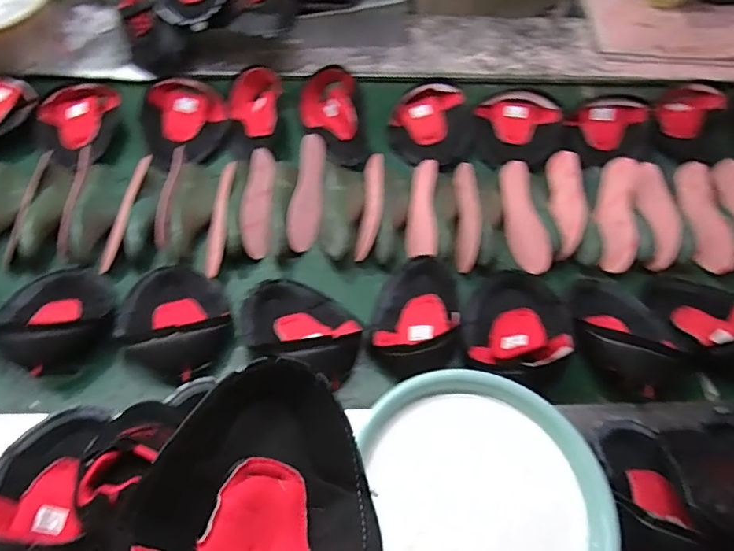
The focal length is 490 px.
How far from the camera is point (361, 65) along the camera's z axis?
3.817 ft

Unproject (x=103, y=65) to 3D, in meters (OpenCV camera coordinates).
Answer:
(-0.591, -0.470, 1.063)

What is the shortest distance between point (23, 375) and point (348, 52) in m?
0.932

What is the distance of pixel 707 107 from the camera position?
109.6 cm

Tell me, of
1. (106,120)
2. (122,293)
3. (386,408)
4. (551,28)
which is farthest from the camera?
(551,28)

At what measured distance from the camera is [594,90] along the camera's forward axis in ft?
3.831

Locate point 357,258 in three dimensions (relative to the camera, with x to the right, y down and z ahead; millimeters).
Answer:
(-19, -31, 893)

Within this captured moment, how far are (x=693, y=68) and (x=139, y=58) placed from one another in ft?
4.087

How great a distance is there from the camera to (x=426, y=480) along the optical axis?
25.53 inches

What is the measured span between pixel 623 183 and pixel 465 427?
0.589 meters

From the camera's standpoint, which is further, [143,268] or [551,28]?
[551,28]

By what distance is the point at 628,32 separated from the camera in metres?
1.252

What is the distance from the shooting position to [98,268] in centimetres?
82.2

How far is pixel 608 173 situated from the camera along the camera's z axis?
97.7 centimetres

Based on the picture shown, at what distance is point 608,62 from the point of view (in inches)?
47.84

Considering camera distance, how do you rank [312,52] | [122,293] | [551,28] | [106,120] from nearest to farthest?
[122,293], [106,120], [312,52], [551,28]

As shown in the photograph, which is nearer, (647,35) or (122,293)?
(122,293)

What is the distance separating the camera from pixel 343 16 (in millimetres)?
1127

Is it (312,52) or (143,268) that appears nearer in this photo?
(143,268)

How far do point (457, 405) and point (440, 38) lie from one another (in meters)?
0.931

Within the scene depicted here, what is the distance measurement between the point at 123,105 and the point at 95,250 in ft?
1.074

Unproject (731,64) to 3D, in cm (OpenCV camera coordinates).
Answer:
(81.0, -47.1, 116.7)

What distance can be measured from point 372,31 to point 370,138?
320 mm
